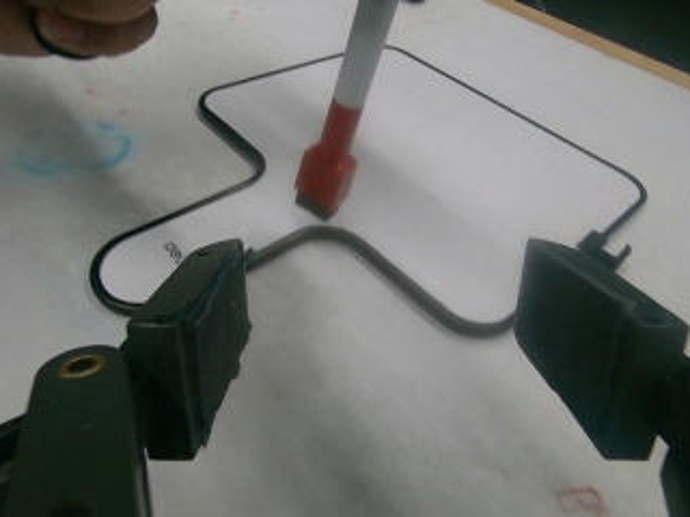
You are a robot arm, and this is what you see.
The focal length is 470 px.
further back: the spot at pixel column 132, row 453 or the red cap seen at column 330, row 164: red cap seen at column 330, row 164
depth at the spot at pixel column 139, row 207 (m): 0.199
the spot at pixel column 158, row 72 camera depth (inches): 11.0
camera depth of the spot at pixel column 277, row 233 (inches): 7.6
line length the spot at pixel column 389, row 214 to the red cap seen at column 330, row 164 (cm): 6.2
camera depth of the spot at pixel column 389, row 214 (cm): 21.0
